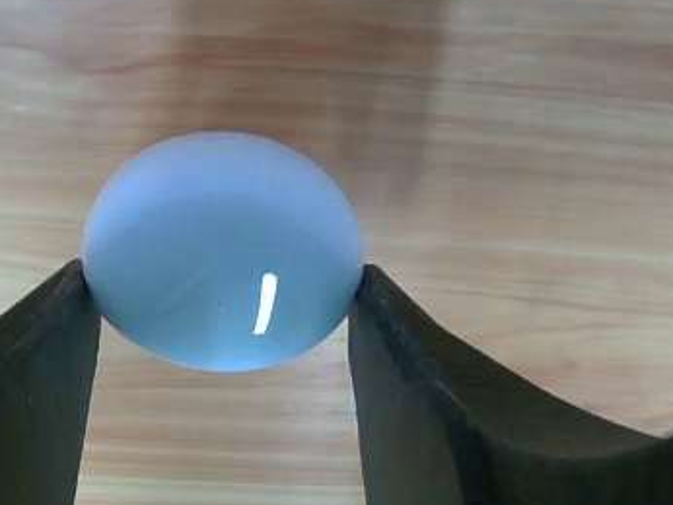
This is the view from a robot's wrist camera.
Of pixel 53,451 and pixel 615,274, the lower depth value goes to pixel 53,451.
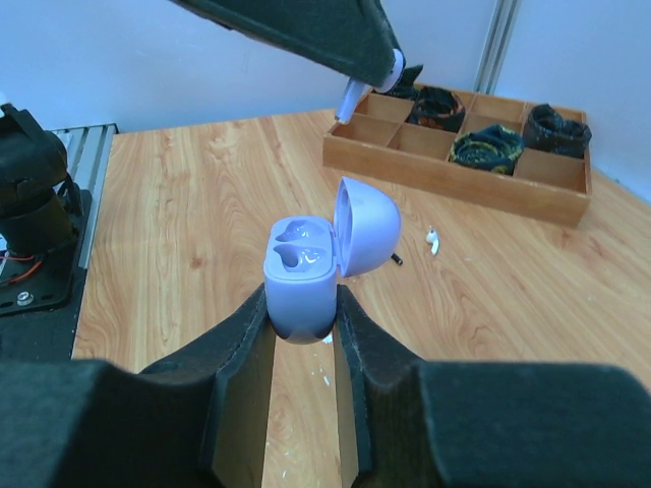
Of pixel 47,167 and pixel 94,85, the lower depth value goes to pixel 47,167.
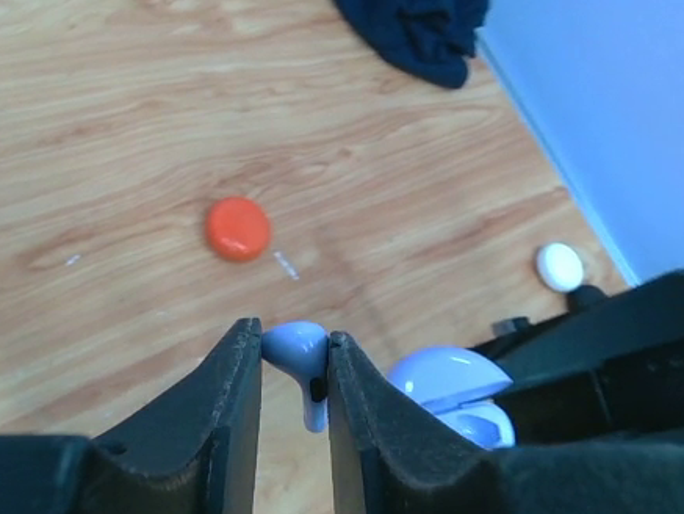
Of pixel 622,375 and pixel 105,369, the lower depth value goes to pixel 622,375.
